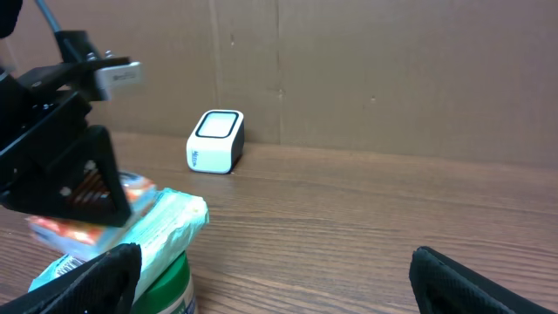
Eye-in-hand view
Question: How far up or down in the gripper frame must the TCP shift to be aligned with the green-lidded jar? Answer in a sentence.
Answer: Aligning the fingers with the green-lidded jar, as seen in the wrist camera, takes a vertical move of 113 millimeters down.

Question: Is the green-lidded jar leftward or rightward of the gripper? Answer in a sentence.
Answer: Relative to the end effector, the green-lidded jar falls on the left.

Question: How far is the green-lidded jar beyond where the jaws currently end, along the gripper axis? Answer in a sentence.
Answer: Projected onto the approach axis, the distance from the fingertips to the green-lidded jar comes to 75 millimeters.

